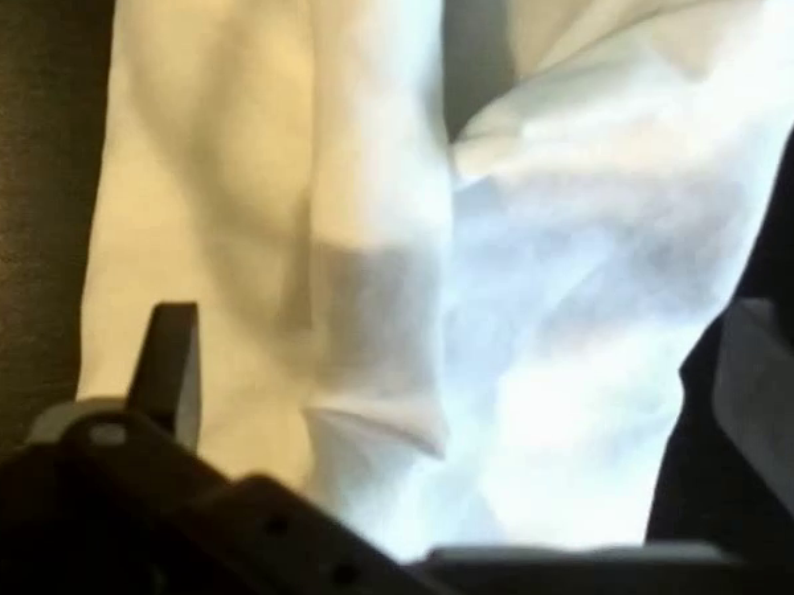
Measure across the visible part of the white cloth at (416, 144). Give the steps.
Actual size ≈ 15.0 cm
Endpoints: (111, 68), (757, 229)
Apparent size = sqrt((757 - 111)^2 + (229 - 68)^2) = 666 px
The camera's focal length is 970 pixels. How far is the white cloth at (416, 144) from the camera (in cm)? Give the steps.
Depth = focal length * actual size / apparent size = 970 * 15.0 / 666 = 21.8 cm
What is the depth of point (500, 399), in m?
0.22
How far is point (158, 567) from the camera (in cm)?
9.7
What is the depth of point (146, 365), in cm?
13.4
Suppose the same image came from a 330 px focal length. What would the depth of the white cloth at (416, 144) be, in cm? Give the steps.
Depth = focal length * actual size / apparent size = 330 * 15.0 / 666 = 7.4 cm
